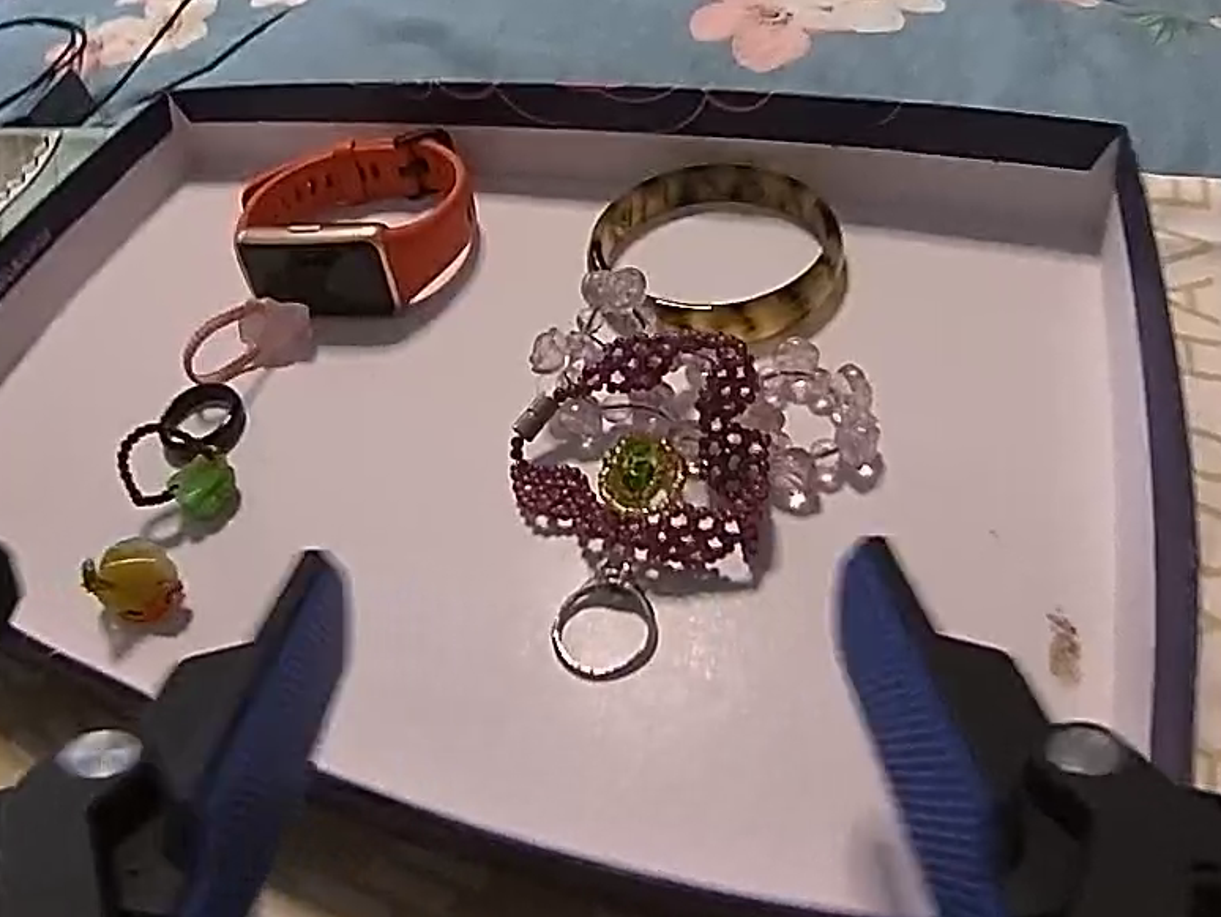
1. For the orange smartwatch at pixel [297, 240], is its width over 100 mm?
Nope
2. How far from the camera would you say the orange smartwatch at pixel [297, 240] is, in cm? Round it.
23 cm.
